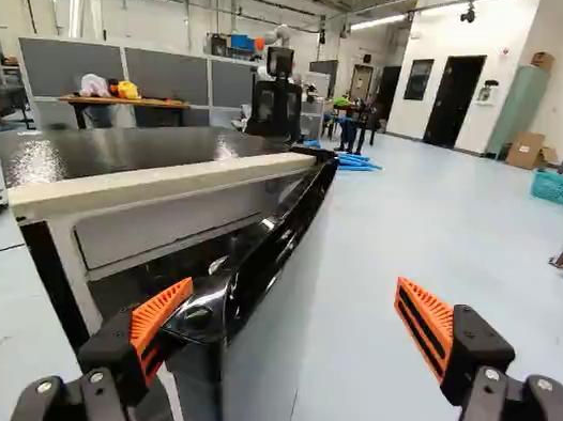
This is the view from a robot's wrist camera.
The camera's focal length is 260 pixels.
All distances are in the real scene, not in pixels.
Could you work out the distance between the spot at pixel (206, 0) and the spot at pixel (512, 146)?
773 cm
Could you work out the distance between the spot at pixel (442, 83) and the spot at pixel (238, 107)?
529 cm
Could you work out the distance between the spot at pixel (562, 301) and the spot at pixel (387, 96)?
728 cm
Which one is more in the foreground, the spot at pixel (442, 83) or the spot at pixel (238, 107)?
the spot at pixel (238, 107)
